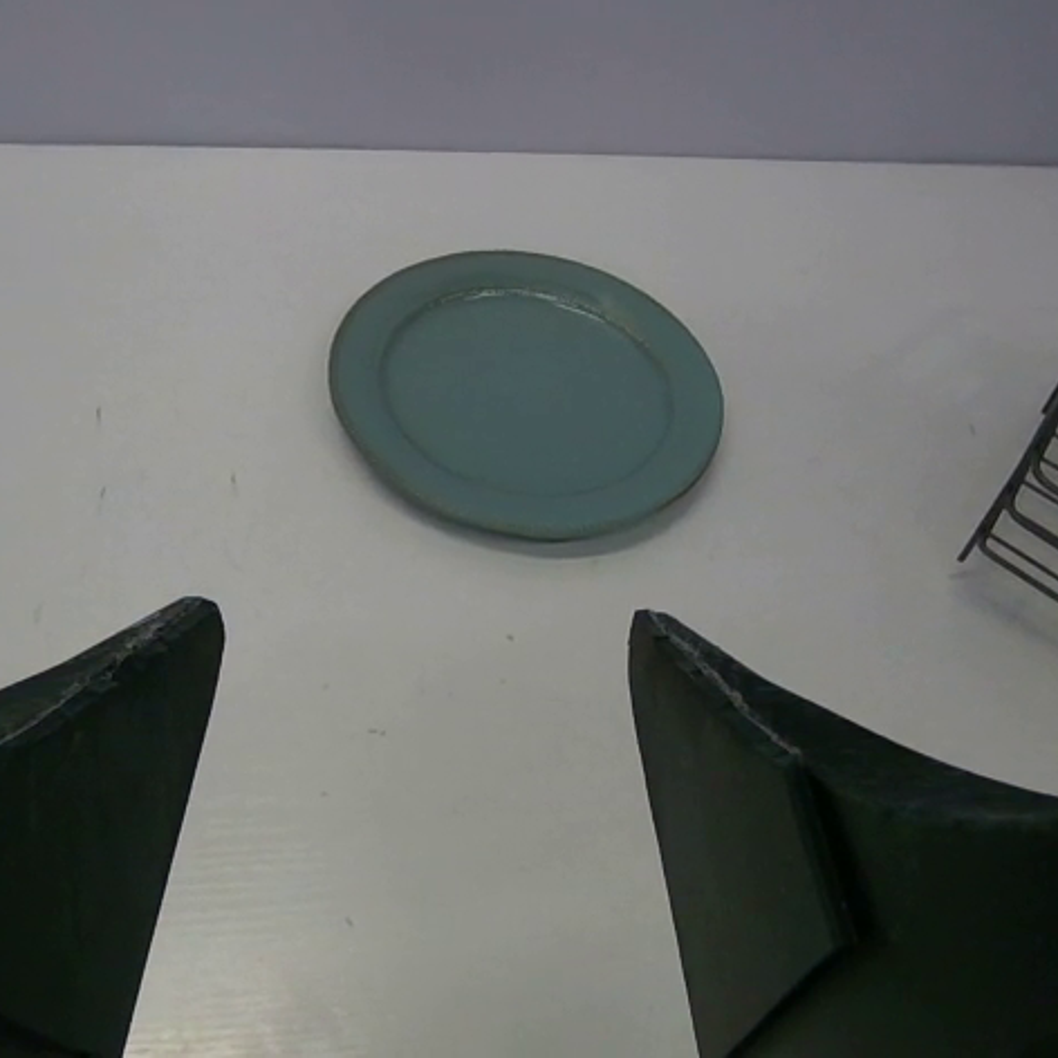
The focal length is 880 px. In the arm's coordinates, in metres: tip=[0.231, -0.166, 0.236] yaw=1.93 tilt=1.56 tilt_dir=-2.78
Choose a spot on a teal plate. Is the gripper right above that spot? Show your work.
Teal plate: at (512, 386)
Where the gripper would land: (351, 948)
Offset right in the picture ~ 0.066 m
Offset up in the picture ~ 0.292 m
Picture right, in the arm's axes = (cos(yaw), sin(yaw)) = (cos(1.93), sin(1.93)) = (-0.352, 0.936)
Picture up, in the arm's axes = (-sin(yaw), cos(yaw)) = (-0.936, -0.352)
Move = offset right * picture right + offset up * picture up = 0.066 * (-0.352, 0.936) + 0.292 * (-0.936, -0.352) = (-0.297, -0.041) m
Target = tip + move = (0.231, -0.166) + (-0.297, -0.041) = (-0.066, -0.207) m
Length of the move = sqrt((-0.297)**2 + (-0.041)**2) = 0.300 m
Lined up (within 0.02 m)? 0.300 >= 0.02, so no
